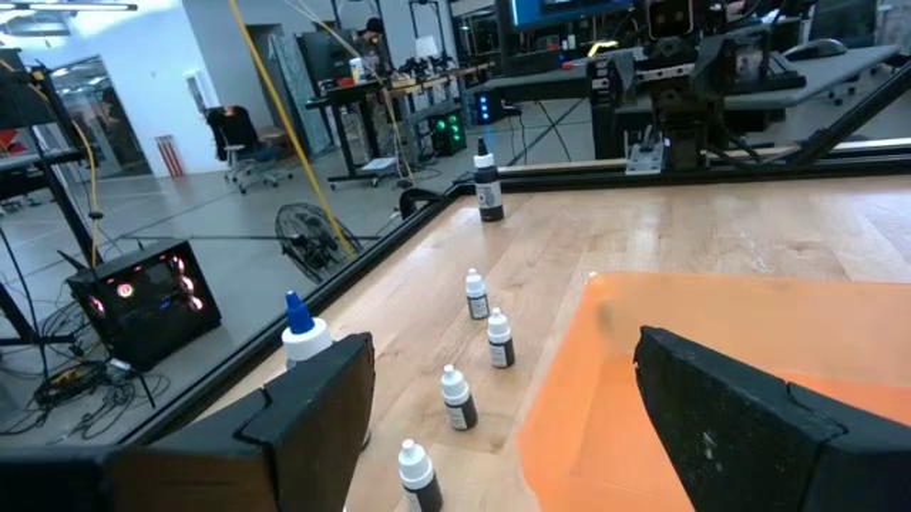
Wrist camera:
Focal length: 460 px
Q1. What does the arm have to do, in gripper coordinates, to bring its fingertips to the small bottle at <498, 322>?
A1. Right 0.019 meters; down 0.110 meters; forward 0.222 meters

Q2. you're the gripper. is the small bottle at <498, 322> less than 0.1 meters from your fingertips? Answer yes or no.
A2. No

